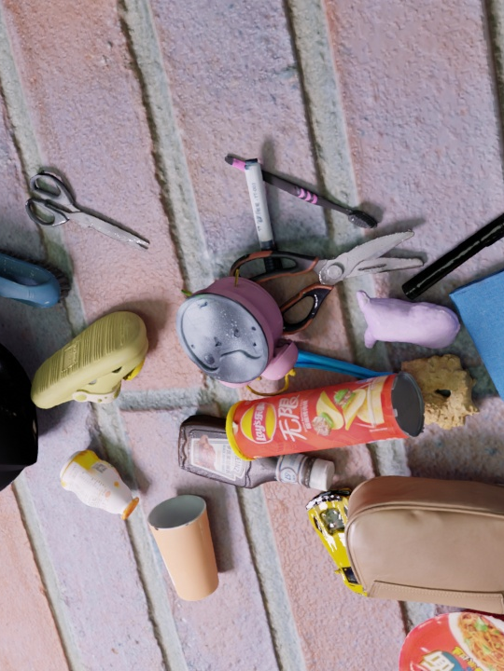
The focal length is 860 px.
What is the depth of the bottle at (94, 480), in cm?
115.7
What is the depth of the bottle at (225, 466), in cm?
104.9
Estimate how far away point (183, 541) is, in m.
1.09
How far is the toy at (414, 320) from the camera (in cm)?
91.0
